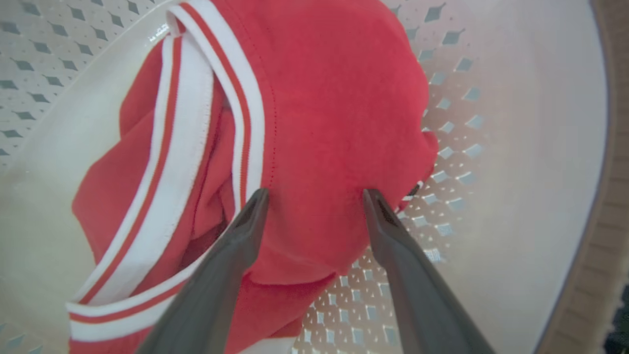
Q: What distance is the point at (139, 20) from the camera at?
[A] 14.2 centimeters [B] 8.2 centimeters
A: [A] 14.2 centimeters
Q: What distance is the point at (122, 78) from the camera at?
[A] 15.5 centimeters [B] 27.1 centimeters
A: [A] 15.5 centimeters
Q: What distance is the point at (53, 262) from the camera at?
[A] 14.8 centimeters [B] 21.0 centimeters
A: [A] 14.8 centimeters
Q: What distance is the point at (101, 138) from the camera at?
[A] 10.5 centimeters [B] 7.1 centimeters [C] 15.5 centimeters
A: [C] 15.5 centimeters
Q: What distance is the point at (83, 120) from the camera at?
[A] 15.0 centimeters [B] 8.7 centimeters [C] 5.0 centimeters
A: [A] 15.0 centimeters
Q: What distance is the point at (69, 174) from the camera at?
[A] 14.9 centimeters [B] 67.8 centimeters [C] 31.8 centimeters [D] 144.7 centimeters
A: [A] 14.9 centimeters
